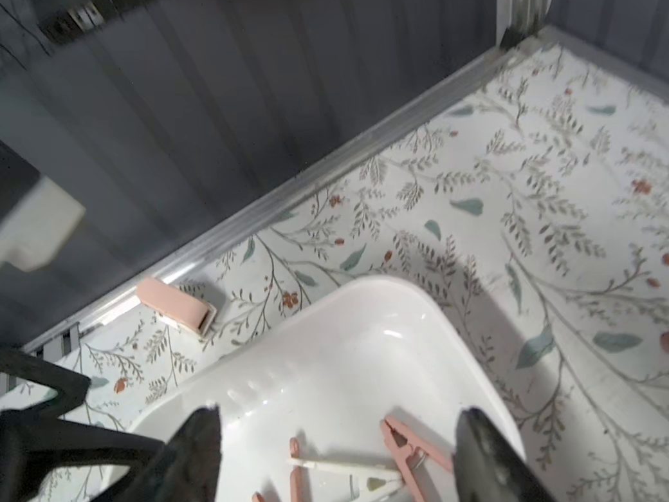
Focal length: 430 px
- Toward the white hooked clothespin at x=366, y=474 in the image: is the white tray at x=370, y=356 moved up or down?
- down
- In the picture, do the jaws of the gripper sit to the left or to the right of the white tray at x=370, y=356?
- left
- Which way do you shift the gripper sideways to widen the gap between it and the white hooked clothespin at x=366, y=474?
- left
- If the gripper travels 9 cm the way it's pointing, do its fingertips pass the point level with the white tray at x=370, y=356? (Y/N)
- N
